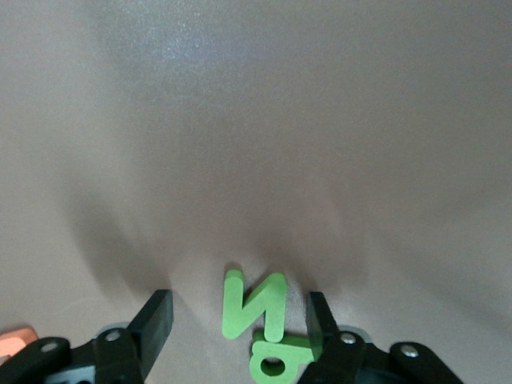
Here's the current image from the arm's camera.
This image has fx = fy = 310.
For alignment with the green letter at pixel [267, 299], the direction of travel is right.
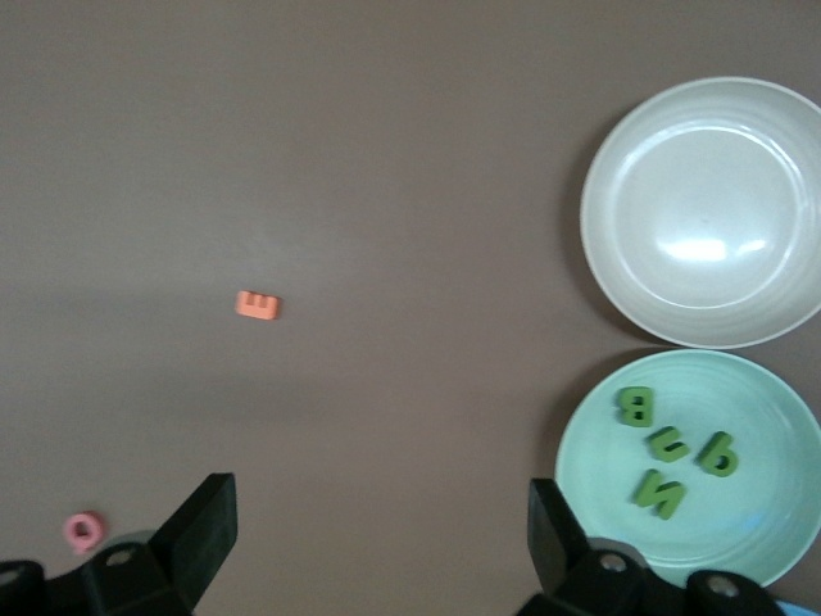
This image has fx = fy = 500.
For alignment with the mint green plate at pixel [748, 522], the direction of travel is right.
